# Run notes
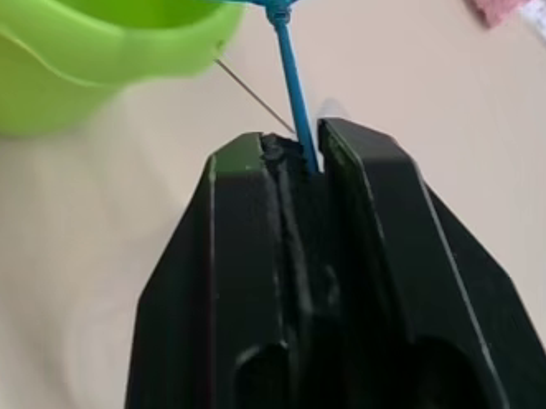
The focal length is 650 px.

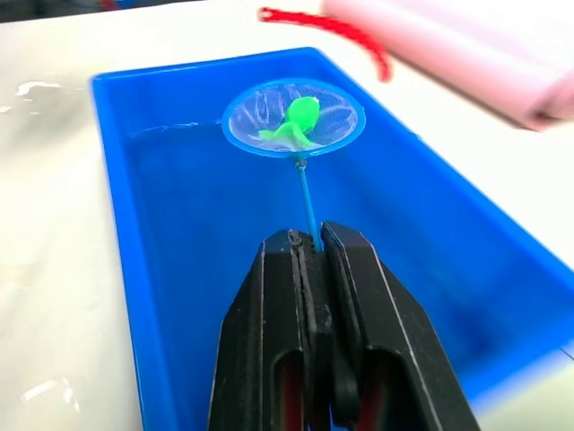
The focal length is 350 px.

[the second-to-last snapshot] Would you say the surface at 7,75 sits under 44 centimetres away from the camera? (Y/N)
Y
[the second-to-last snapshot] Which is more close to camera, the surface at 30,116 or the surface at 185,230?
The surface at 185,230.
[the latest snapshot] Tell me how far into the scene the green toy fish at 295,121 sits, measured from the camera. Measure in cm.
18 centimetres.
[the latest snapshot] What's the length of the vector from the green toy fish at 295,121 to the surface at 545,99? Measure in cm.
Roughly 31 centimetres in a straight line.
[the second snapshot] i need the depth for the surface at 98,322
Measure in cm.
Estimated at 21 centimetres.
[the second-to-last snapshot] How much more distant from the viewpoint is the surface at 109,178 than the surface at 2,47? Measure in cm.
It's 8 centimetres farther away.
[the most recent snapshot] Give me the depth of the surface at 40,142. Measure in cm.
32 centimetres from the camera.
